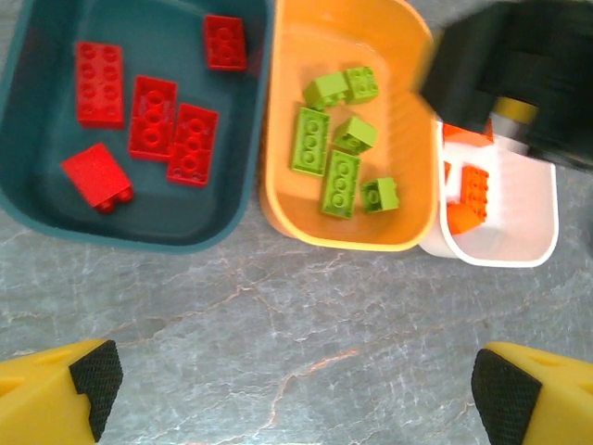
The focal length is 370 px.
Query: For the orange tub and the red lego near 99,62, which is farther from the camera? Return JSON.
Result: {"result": "orange tub"}
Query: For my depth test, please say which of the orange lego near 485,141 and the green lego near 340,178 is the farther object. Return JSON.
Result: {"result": "orange lego"}
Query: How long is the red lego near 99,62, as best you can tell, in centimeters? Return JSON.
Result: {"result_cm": 6.7}
